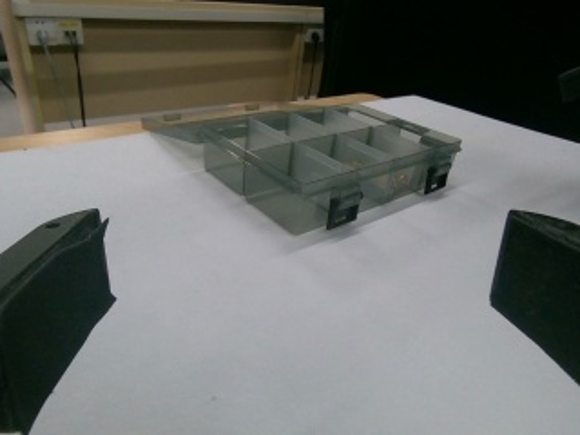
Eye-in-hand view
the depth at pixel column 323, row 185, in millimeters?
261 millimeters
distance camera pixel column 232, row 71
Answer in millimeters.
1609 millimeters
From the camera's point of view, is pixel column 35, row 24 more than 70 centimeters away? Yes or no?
Yes
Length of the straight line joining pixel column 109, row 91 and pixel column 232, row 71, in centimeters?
49.9 centimeters
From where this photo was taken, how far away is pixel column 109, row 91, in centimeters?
138.0 centimeters
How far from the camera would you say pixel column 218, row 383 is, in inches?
6.6 inches
